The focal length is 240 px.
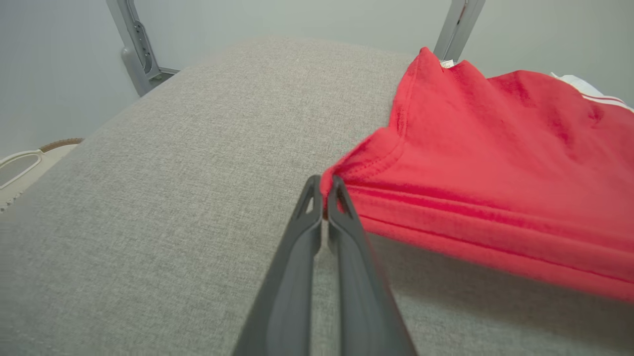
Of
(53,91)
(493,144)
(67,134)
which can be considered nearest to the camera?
(493,144)

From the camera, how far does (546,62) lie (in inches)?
24.09

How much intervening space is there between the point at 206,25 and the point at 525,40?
921mm

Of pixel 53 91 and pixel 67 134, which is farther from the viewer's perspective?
pixel 67 134

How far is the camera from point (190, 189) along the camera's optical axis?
0.563ft

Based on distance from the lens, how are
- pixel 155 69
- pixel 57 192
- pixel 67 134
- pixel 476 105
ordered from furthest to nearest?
pixel 155 69 > pixel 67 134 > pixel 476 105 > pixel 57 192

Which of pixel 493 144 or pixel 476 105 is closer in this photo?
pixel 493 144

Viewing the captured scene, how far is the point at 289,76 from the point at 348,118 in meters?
0.107

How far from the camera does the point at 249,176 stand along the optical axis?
181 mm

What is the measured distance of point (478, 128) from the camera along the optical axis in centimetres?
22.4

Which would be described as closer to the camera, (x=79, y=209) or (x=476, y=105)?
(x=79, y=209)

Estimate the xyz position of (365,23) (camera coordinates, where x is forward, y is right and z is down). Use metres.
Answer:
(0.664, 0.138, -0.408)

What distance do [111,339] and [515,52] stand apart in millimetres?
902

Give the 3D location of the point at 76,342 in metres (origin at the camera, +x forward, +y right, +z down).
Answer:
(0.119, -0.128, 0.092)

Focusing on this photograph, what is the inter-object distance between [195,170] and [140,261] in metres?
0.070

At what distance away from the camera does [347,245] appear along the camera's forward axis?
0.234 ft

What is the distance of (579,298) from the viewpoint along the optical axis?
13.8 centimetres

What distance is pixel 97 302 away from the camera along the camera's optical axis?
12.8 centimetres

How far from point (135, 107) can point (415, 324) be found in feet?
1.047

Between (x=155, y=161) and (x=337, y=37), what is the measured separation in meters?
0.667

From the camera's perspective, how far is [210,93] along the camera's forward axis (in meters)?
0.261

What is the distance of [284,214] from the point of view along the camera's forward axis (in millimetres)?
162

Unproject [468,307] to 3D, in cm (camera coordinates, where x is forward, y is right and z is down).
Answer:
(13.4, 8.7, 7.9)
